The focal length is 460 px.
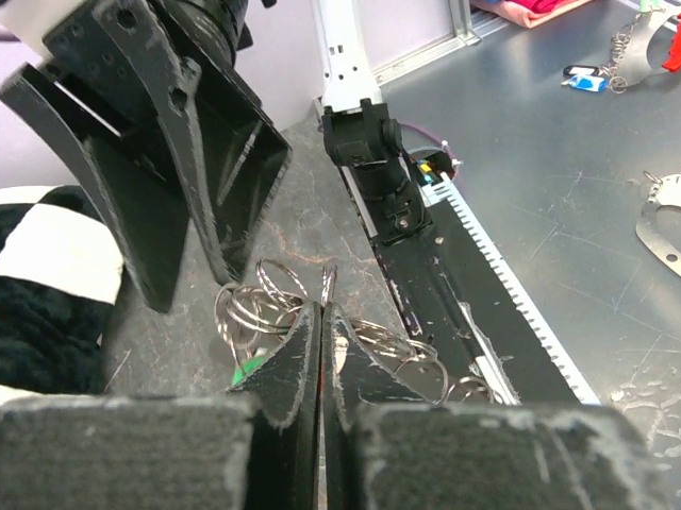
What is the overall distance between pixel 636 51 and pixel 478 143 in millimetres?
238

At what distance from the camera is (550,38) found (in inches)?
29.01

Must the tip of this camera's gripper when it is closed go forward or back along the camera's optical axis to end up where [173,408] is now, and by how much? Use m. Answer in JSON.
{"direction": "back", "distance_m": 0.115}

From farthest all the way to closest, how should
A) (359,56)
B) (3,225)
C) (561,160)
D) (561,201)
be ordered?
(3,225) → (561,160) → (561,201) → (359,56)

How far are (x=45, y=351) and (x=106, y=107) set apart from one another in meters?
0.450

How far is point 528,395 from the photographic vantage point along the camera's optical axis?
1.400 feet

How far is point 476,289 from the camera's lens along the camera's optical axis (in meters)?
0.510

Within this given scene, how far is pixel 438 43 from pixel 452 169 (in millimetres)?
337

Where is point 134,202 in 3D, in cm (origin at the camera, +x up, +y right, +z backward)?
(2.5, -9.8, -21.6)

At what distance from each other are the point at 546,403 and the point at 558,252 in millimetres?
171

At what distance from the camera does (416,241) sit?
1.906 feet

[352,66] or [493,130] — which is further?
[493,130]

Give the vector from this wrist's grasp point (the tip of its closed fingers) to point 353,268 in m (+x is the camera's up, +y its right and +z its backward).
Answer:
(0.002, 0.022, -0.441)

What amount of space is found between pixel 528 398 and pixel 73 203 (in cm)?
66.7

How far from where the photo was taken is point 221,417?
3.3 centimetres

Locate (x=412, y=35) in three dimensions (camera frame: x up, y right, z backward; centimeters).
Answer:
(39.3, 12.8, -82.4)

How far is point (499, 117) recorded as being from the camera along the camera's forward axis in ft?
2.187

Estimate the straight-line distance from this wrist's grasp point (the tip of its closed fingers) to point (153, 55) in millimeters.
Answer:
117

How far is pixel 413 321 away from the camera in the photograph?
51.5 centimetres

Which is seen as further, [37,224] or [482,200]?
[37,224]

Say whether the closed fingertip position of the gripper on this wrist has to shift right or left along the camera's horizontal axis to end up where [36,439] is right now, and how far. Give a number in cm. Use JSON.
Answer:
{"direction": "left", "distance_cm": 1.6}

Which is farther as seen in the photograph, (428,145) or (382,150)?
(428,145)

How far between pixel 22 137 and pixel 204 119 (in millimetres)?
779

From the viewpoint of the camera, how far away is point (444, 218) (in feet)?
1.927

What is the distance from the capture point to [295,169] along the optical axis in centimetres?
76.0

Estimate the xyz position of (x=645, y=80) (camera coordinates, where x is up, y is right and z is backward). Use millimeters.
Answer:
(232, 404, -615)

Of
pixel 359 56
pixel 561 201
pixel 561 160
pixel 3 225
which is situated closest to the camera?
pixel 359 56
